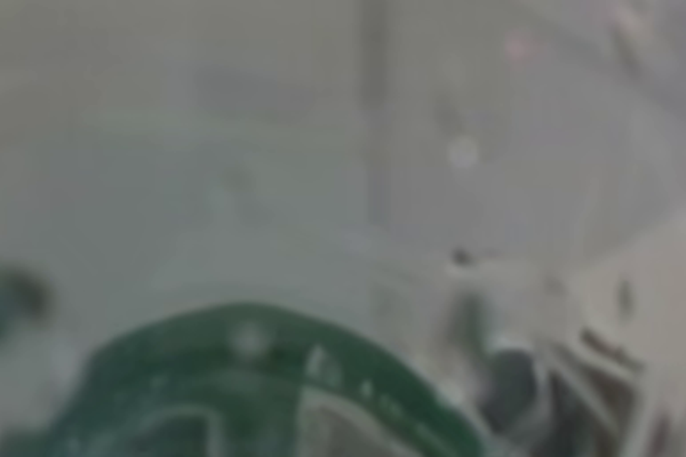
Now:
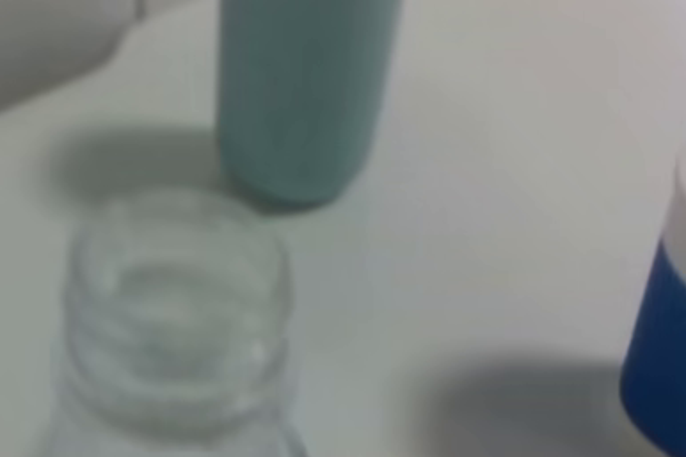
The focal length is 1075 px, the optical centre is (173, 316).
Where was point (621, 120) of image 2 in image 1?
out of view
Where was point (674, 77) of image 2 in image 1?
out of view
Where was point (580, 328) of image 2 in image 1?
out of view
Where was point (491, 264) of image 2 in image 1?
out of view
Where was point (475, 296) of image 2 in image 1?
out of view
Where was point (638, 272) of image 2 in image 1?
out of view
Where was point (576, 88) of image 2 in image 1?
out of view
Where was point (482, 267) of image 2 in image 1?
out of view
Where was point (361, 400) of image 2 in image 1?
out of view
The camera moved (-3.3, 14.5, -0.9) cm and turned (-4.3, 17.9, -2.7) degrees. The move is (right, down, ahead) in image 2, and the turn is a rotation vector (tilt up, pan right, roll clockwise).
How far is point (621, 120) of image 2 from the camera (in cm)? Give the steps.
In image 1: out of view, so can't triangulate
Estimated depth ≈ 54.9 cm
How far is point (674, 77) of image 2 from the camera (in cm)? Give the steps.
In image 1: out of view, so can't triangulate
Estimated depth ≈ 58.5 cm
